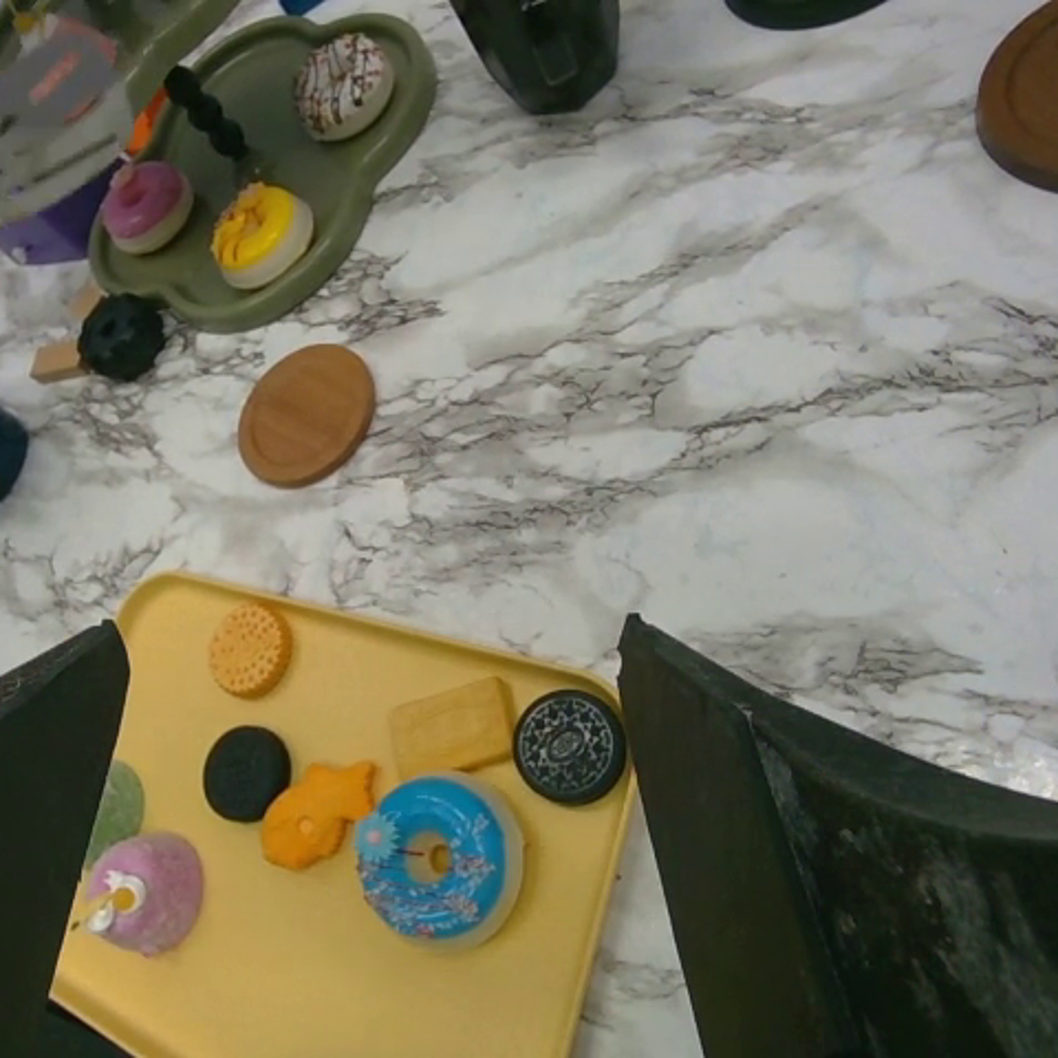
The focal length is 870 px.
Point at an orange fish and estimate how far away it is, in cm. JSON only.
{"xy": [303, 825], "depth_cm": 38.9}
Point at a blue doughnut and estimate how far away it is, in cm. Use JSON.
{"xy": [455, 814], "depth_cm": 34.1}
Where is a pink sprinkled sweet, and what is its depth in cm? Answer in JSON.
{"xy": [146, 876], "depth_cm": 40.0}
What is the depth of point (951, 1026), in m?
0.064
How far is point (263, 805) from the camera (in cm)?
40.6
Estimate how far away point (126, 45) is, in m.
0.461
